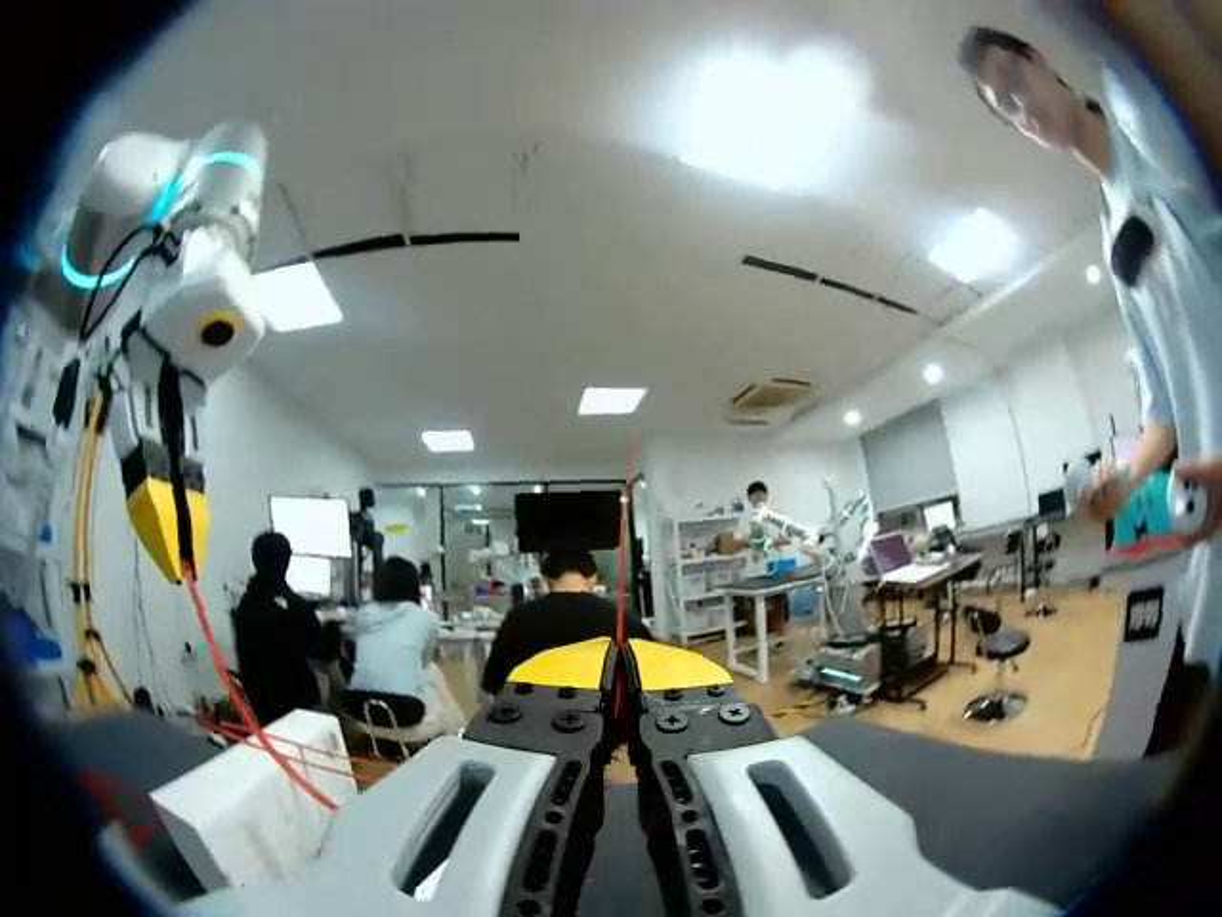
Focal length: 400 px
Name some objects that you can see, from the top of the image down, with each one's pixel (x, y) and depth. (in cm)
white monitor: [942, 514], 395.5 cm
black monitor: [589, 520], 227.6 cm
white monitor: [314, 526], 190.4 cm
white monitor: [308, 575], 186.6 cm
white box: [695, 583], 461.7 cm
white box: [697, 616], 448.2 cm
white chair: [411, 738], 100.3 cm

